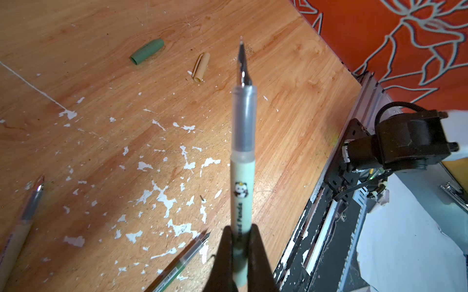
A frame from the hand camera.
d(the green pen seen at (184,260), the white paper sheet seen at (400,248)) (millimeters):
461
